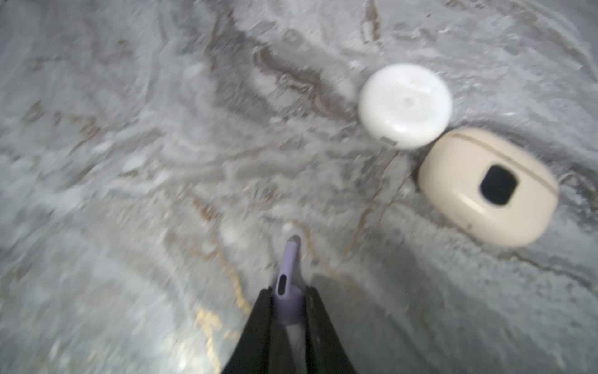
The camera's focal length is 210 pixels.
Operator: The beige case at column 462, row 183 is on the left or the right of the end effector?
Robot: right
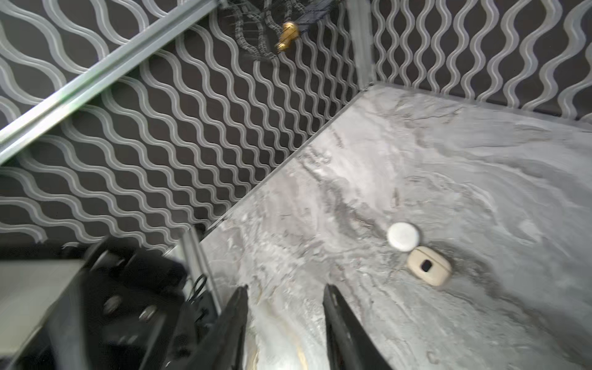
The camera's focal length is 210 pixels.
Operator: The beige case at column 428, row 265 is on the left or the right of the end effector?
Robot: right
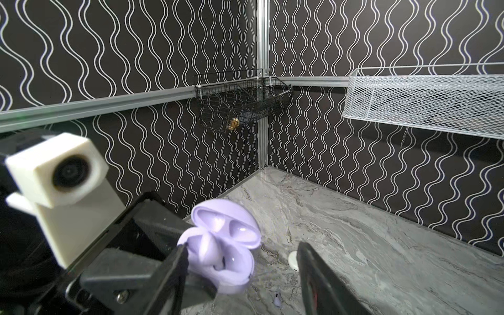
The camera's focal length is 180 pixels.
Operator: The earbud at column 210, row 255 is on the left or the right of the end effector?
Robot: left
